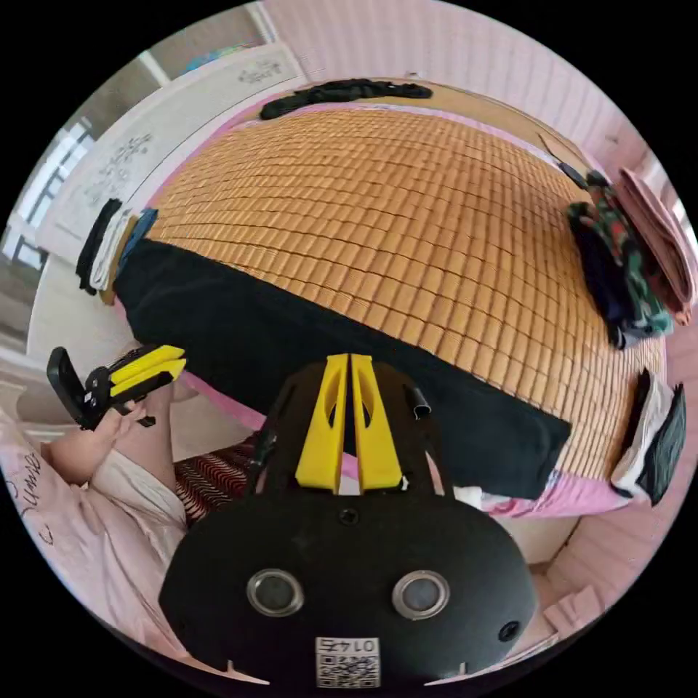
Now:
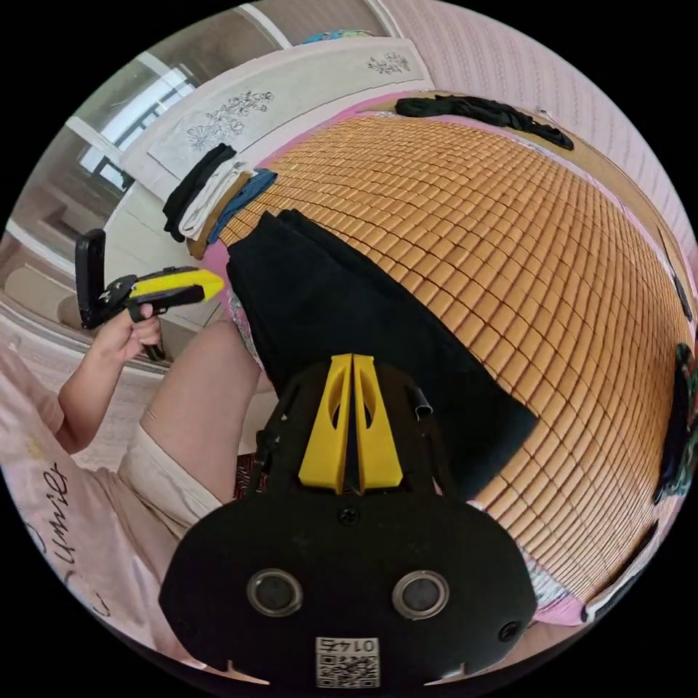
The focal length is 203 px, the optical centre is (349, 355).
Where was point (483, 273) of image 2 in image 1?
[292, 226]
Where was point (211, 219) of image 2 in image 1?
[114, 267]
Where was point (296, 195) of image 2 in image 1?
[170, 224]
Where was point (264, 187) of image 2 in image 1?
[149, 225]
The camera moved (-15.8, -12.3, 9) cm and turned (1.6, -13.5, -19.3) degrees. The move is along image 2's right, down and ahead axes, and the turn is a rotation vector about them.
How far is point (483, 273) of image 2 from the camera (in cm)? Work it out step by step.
Match in image 1: (292, 226)
Lens distortion: too large to triangulate
Depth ≈ 27.0 cm
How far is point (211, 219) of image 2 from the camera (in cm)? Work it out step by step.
Match in image 1: (114, 267)
Lens distortion: too large to triangulate
Depth ≈ 52.9 cm
